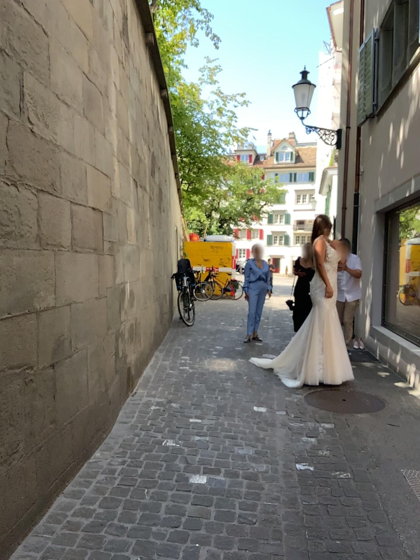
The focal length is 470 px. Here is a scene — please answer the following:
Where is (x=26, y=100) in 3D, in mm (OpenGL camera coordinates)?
(-882, 849, -2244)

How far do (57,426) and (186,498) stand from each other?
2.60 ft

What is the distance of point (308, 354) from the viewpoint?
16.0 ft

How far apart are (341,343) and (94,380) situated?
9.17 ft

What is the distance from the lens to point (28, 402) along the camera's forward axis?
7.24 feet

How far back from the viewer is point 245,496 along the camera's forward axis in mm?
2586

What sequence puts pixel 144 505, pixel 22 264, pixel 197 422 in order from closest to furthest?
pixel 22 264
pixel 144 505
pixel 197 422

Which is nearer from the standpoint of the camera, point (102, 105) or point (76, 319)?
point (76, 319)

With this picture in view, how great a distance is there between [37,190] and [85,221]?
0.69 metres

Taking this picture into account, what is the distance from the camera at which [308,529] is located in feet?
7.59

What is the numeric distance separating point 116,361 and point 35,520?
162 centimetres

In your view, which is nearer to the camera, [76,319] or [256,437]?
[76,319]

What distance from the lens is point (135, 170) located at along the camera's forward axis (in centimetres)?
473

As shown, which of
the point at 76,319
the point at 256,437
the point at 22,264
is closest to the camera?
the point at 22,264

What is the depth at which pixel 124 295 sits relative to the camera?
13.3 feet

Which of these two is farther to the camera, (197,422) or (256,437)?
(197,422)

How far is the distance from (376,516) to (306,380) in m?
2.48

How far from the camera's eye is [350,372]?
4.88m

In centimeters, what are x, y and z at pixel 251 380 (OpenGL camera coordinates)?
(43, -108, -496)

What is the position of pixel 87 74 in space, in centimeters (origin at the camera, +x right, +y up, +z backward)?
(-83, 137, -314)

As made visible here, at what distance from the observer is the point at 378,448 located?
3.24 meters

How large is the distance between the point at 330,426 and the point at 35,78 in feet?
10.2

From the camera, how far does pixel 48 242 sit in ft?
8.01
